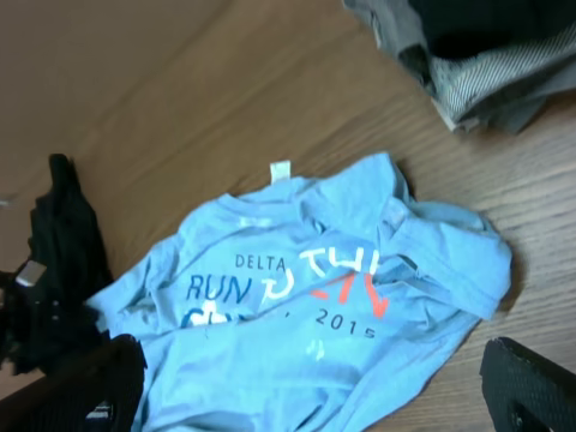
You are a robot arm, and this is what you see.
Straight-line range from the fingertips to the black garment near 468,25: 7.9 inches.
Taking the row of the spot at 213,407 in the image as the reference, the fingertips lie above it.
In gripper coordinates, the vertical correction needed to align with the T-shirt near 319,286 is 6.0 inches down.
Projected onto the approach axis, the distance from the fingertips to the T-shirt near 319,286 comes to 9.8 inches.
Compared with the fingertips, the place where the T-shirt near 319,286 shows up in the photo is higher.
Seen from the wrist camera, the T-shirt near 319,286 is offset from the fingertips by 0.2 inches to the right.
